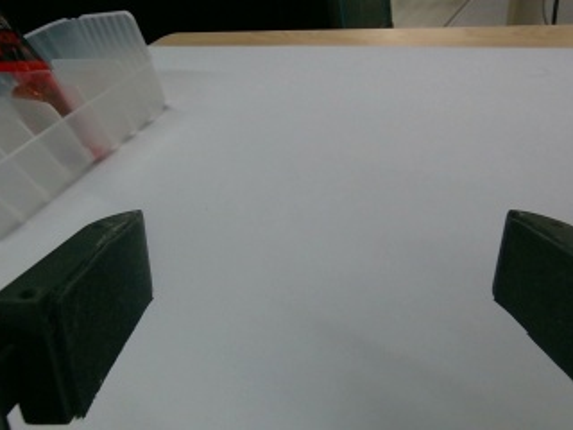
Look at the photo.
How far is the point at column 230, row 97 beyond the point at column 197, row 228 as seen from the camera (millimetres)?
135 millimetres
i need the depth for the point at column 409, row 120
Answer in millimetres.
277 millimetres
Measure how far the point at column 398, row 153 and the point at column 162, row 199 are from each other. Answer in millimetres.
172 millimetres
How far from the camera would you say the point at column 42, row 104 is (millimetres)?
321 millimetres
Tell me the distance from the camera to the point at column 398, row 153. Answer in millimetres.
253 millimetres
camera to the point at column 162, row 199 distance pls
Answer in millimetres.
289 millimetres
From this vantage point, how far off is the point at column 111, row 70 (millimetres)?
364 millimetres
